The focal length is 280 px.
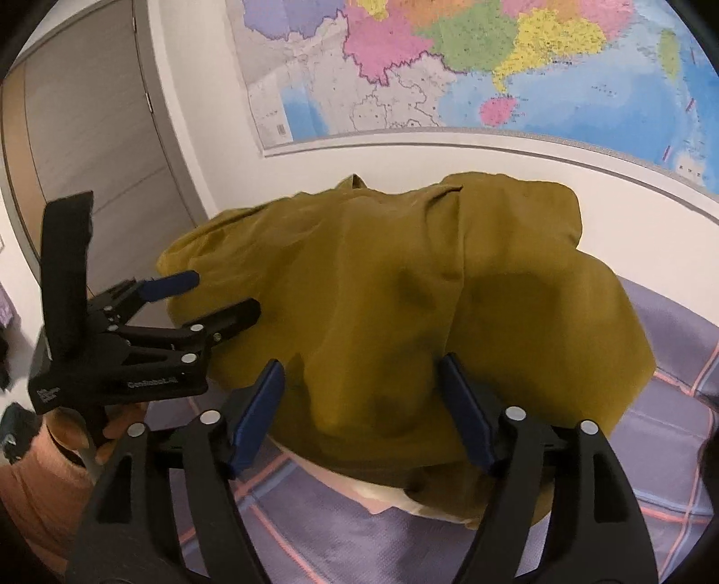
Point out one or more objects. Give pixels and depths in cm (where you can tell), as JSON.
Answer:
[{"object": "door", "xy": [90, 135]}, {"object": "garment", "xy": [382, 279], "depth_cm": 11.9}, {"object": "purple plaid cloth", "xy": [652, 449]}]

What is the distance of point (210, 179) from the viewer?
3.211ft

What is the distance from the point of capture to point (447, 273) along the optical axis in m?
0.119

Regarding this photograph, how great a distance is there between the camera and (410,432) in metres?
0.098

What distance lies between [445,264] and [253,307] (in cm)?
11.6

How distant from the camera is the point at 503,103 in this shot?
0.573ft

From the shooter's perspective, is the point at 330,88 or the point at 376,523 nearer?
the point at 376,523

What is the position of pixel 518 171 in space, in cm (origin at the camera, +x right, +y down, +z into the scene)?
(14.3, -10.8, 20.5)

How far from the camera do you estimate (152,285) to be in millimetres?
189

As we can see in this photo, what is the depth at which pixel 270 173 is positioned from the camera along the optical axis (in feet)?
1.886

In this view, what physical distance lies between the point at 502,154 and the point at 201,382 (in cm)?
28.1

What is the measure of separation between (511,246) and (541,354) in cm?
5.8

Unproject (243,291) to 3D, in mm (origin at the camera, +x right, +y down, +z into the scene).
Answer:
(-85, 0, 190)

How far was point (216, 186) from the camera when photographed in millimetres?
964

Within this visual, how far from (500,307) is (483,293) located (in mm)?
10

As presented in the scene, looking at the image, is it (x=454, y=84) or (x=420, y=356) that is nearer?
(x=420, y=356)

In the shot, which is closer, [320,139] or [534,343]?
[534,343]

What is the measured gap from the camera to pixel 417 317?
0.111m
